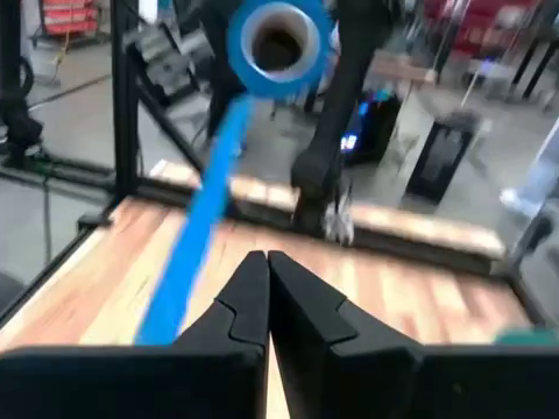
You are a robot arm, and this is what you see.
the hanging blue bandage @ x=277, y=45 forward separation from the gripper tips along the tool axis: 4.6 inches.
the hanging blue bandage @ x=277, y=45 horizontal side vs hand: Right.
Cam-frame fingertip up/down to face the hanging blue bandage @ x=277, y=45: Up.
